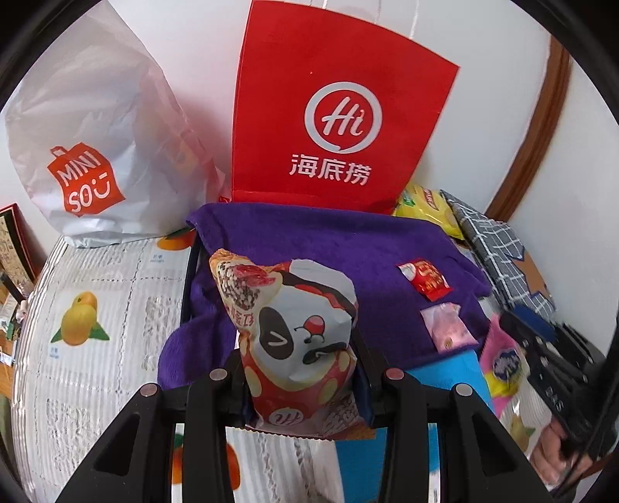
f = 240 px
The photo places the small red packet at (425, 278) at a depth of 26.9 centimetres.
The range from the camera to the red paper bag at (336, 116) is 20.7 centimetres.
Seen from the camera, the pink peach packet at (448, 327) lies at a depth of 21.4 centimetres.
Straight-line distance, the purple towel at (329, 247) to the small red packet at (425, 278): 12.9 centimetres.
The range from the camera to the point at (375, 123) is 21.4 centimetres.
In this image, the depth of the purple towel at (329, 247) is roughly 29.3 centimetres.
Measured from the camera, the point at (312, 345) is 7.1 centimetres away.
